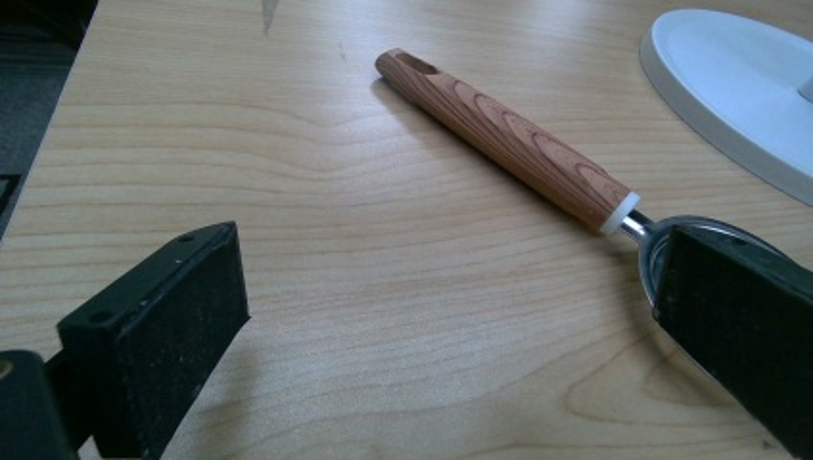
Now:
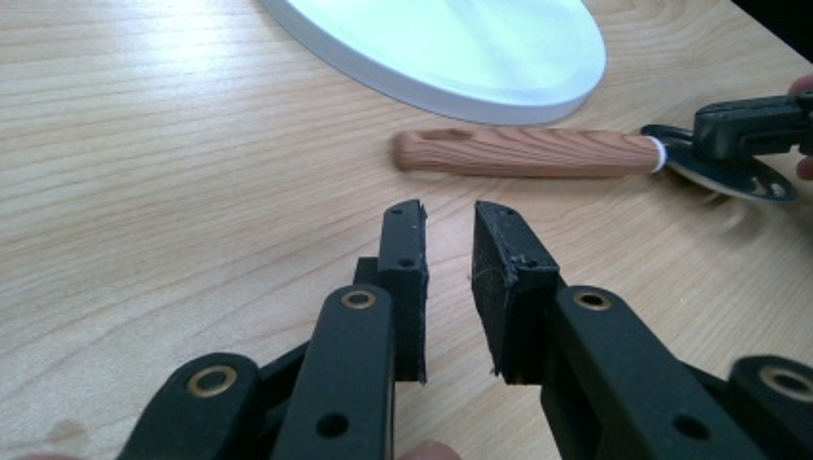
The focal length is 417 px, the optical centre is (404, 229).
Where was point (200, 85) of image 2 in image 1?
[667, 172]
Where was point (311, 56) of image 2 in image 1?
[727, 159]
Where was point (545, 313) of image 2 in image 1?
on the gripper
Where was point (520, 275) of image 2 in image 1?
on the gripper
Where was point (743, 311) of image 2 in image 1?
out of view
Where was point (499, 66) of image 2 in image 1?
out of view
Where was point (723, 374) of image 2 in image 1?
out of view
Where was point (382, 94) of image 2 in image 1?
[794, 198]
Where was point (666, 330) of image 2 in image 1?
out of view
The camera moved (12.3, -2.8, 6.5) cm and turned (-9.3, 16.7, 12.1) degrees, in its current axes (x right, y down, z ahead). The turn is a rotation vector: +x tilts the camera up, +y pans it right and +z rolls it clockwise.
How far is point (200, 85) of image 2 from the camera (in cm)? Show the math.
Match in image 1: (667, 172)
Lens distortion: small
With the camera's turn undone = (667, 172) rotated by (9.3, -16.7, -12.1) degrees = (505, 74)
Parallax in x = 505 - 200 = 305 px
Pixels from centre = 505 - 404 = 101 px
Depth = (focal length * move right - pixels from centre * move ahead) / parallax = (417 * 12.3 - 101 * 6.5) / 305 = (5129.1 - 656.5) / 305 = 4472.6 / 305 = 14.7 cm
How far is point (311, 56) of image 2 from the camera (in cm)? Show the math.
Match in image 1: (727, 159)
Lens distortion: small
With the camera's turn undone = (727, 159) rotated by (9.3, -16.7, -12.1) degrees = (550, 55)
Parallax in x = 550 - 311 = 239 px
Pixels from centre = 550 - 404 = 146 px
Depth = (focal length * move right - pixels from centre * move ahead) / parallax = (417 * 12.3 - 146 * 6.5) / 239 = (5129.1 - 949) / 239 = 4180.1 / 239 = 17.5 cm
